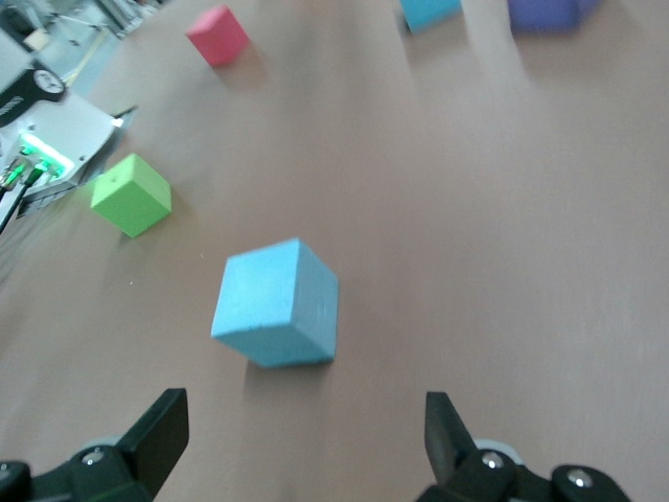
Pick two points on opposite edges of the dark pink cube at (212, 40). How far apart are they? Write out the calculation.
Real size ~ 8.3 cm
Edge pixels: (198, 51), (238, 22)
Size in the image = sqrt((238 - 198)**2 + (51 - 22)**2) = 49 px
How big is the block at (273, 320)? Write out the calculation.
Real size ~ 8.8 cm
Edge pixels: (272, 366), (277, 244)
Size in the image = sqrt((277 - 272)**2 + (366 - 244)**2) = 122 px
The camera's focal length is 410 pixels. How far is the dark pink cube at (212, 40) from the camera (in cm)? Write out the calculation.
Distance = focal length * real size / size in the image = 410 * 8.3 / 49 = 69.4 cm
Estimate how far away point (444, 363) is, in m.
0.240
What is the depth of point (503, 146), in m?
0.311
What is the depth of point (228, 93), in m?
0.606
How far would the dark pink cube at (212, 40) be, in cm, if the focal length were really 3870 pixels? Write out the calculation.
Distance = focal length * real size / size in the image = 3870 * 8.3 / 49 = 655.5 cm
